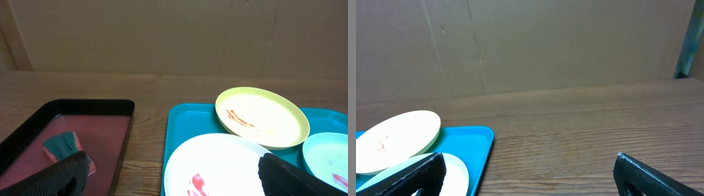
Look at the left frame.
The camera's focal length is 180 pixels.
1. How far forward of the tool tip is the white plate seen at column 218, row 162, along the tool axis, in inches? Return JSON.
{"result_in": 5.6}
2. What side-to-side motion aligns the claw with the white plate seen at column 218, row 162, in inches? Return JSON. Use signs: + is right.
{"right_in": 2.8}
